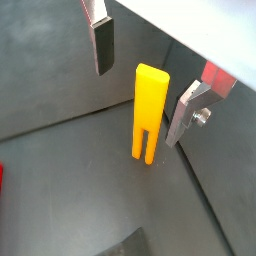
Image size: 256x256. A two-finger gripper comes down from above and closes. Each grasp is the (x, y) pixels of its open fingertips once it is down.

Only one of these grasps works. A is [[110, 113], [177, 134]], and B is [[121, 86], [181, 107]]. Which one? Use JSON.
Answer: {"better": "B", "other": "misses"}

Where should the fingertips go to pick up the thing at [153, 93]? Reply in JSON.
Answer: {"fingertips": [[118, 94], [181, 102]]}

